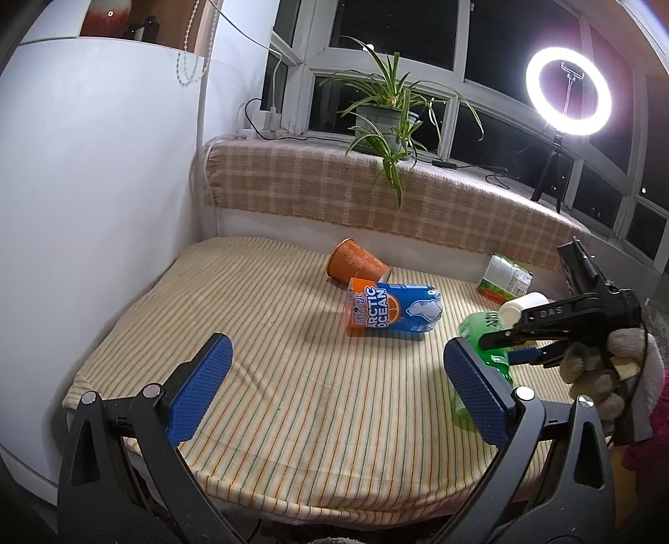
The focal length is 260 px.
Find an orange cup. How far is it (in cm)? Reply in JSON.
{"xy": [349, 261], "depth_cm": 38.4}
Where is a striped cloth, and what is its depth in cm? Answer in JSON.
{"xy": [324, 424], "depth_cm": 21.0}
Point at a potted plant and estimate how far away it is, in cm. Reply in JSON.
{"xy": [372, 114], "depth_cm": 48.4}
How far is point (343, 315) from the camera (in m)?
0.353
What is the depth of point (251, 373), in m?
0.247
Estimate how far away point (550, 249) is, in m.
0.443
